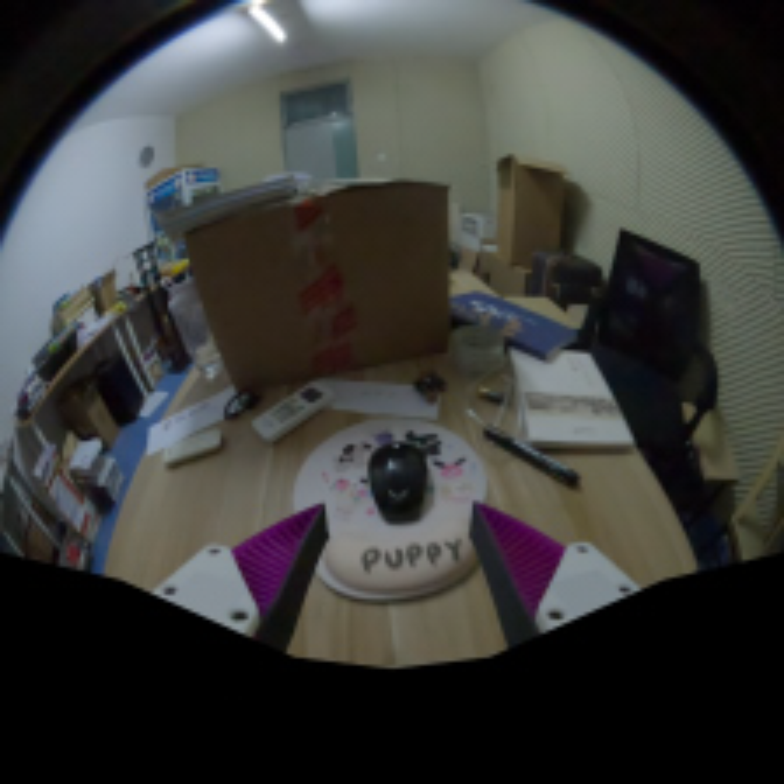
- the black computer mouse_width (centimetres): 6
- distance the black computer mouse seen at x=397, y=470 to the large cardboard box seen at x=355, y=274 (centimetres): 30
